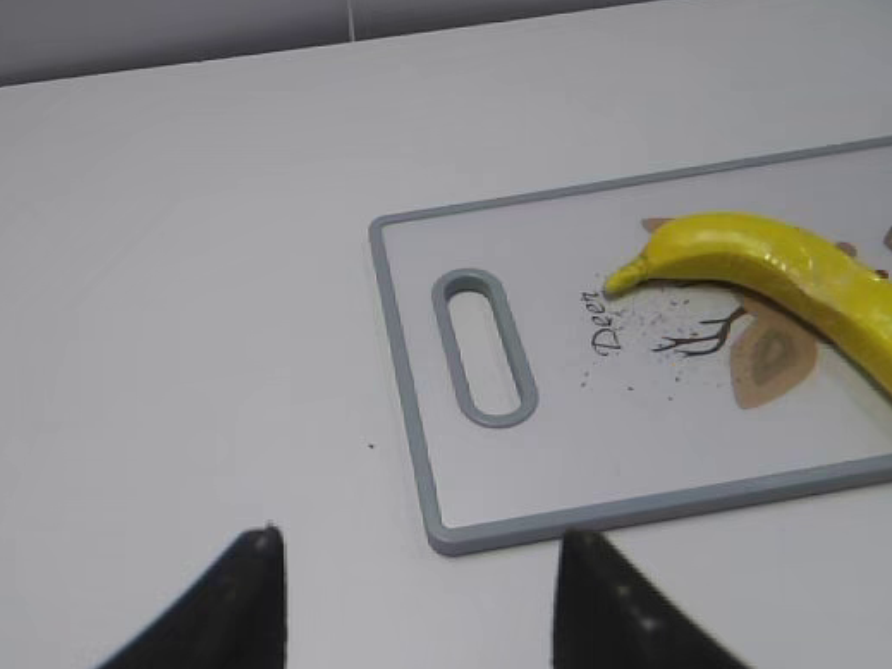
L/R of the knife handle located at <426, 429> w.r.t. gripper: can't see any knife handle
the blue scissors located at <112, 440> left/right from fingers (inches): not in the image
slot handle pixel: <485, 346>
